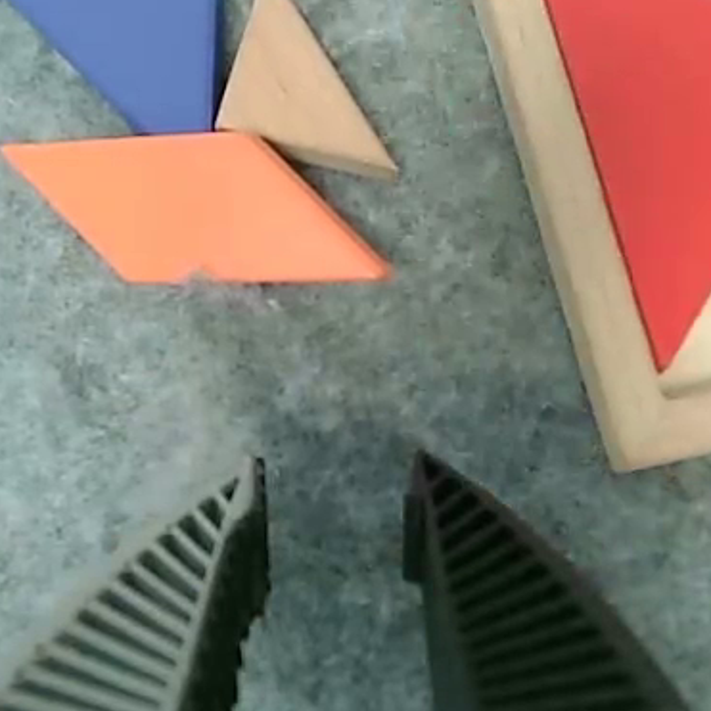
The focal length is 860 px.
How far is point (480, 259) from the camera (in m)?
0.150
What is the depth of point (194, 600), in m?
0.100
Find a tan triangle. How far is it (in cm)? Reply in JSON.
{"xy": [290, 98], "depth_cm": 15.1}
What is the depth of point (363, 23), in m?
0.161
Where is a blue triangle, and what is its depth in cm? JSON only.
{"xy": [129, 8], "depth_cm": 15.5}
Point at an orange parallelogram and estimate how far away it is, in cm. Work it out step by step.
Pixel: (194, 209)
Endpoints: (195, 133), (195, 276)
Span in the image = 276 - 133 = 143 px
True span: about 2.4 cm
Distance from the camera = focal length * true span / span in the image = 860 * 2.4 / 143 = 14.4 cm
